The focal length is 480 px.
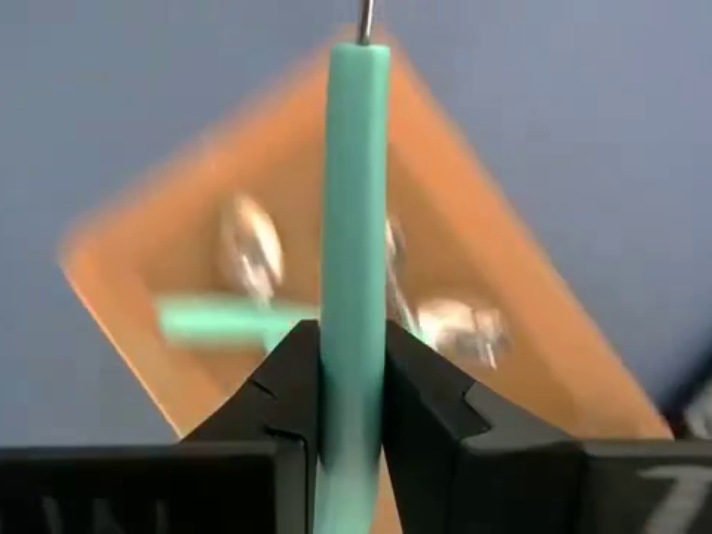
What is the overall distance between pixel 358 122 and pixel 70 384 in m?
0.289

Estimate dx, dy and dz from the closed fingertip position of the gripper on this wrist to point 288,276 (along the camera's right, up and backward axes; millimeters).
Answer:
(-42, 13, -183)

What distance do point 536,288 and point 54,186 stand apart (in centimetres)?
30.5

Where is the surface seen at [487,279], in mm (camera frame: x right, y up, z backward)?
(78, -8, -300)

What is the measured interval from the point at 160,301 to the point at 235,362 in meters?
0.059

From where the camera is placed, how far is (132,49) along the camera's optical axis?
292mm

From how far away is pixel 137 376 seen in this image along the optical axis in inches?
11.33

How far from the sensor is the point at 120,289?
28.8 cm

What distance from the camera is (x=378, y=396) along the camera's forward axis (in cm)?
8.6

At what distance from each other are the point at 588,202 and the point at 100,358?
12.46 inches

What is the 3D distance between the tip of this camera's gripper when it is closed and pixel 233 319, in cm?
17.8

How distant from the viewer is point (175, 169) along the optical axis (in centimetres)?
29.2

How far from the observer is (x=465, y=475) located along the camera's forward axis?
0.062 m

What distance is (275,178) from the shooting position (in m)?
0.295

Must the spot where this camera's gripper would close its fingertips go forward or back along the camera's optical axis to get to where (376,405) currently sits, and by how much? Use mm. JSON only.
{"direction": "back", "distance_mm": 25}

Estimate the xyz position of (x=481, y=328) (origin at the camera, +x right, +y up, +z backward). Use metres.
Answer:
(0.074, -0.037, -0.298)

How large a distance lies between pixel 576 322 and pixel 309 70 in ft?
0.736

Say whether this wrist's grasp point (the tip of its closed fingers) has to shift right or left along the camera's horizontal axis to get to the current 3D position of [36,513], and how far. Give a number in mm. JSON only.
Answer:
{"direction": "left", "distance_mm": 24}

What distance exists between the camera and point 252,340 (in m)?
0.292

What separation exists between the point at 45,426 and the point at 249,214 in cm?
18.5

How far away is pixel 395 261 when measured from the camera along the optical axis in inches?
11.64

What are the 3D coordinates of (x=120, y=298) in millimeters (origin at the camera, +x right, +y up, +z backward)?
(-146, -20, -288)
